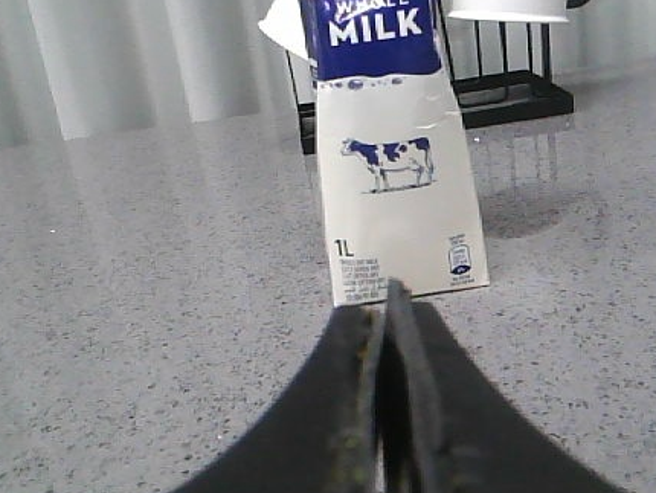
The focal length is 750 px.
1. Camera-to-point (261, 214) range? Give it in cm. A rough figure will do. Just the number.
49
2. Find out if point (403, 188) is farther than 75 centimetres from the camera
Nope.
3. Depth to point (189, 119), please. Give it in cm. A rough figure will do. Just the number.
78
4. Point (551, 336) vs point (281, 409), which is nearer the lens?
point (281, 409)
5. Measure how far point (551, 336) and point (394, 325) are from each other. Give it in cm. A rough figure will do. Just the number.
23
